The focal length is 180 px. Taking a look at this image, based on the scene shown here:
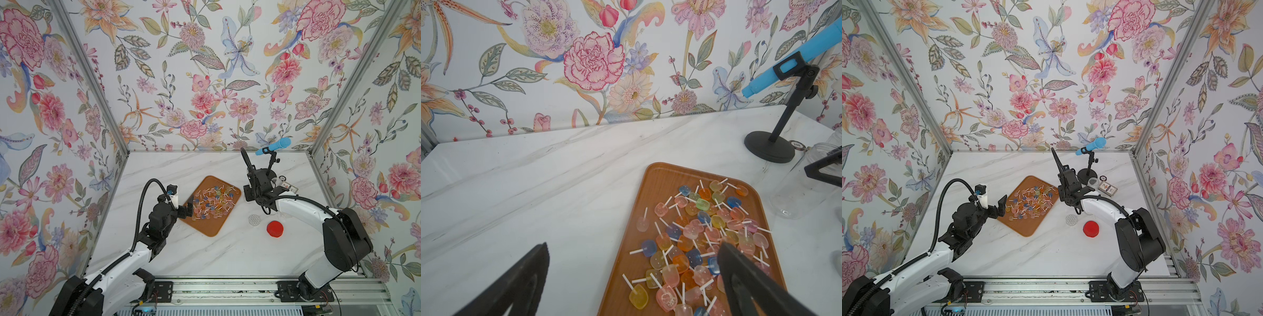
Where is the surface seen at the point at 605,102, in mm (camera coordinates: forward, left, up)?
(524, 77, 154)

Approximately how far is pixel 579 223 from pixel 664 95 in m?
0.427

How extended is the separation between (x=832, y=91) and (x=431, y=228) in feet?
3.585

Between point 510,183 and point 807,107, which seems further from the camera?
point 807,107

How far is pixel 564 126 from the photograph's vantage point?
53.9 centimetres

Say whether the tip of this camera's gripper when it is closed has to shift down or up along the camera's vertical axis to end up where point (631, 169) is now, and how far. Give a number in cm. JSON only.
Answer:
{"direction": "up", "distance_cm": 2.5}

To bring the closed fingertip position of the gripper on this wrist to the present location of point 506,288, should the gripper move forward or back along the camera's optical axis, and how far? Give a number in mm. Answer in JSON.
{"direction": "back", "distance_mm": 28}

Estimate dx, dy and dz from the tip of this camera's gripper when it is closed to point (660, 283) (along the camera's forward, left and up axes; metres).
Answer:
(0.138, -0.036, -0.105)

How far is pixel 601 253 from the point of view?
0.269m

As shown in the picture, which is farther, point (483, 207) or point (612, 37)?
point (612, 37)

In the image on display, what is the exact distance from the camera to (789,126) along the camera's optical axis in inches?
21.22

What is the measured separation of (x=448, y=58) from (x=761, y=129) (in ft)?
2.661

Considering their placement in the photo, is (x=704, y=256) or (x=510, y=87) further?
(x=510, y=87)

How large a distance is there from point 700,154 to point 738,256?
377 millimetres

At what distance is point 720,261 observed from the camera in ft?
0.326

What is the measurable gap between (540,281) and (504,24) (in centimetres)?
48.5

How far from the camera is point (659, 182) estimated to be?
0.364m

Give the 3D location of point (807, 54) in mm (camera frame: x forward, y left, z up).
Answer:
(336, -344, 189)

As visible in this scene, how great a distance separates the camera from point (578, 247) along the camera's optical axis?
0.905 feet

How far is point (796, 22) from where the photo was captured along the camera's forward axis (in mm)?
535

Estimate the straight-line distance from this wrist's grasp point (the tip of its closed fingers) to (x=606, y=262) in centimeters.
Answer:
19.3

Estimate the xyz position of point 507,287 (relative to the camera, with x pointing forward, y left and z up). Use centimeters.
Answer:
(6.9, 4.7, -4.6)

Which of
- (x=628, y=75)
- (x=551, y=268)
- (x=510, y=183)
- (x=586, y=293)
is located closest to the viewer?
(x=586, y=293)

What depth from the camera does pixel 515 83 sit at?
0.442 metres

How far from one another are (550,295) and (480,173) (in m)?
0.296

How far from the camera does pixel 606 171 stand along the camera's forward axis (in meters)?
0.390

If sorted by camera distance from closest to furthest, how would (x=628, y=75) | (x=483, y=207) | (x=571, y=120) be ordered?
(x=483, y=207)
(x=628, y=75)
(x=571, y=120)
